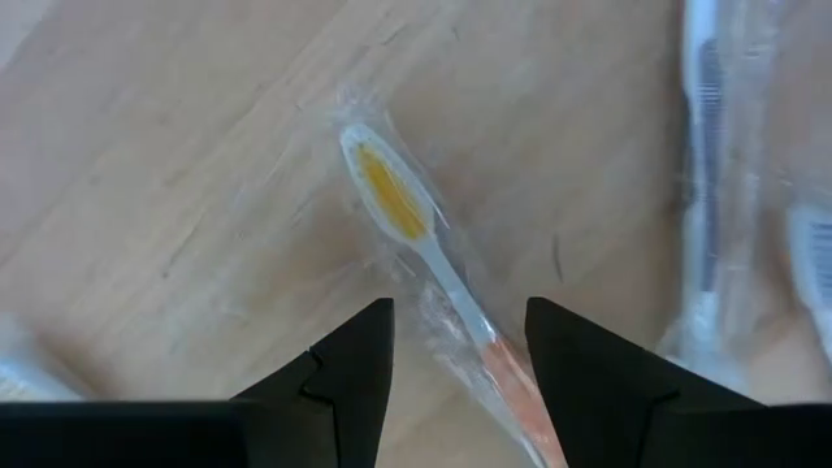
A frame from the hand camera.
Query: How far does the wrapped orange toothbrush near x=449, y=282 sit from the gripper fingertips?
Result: 0.8 cm
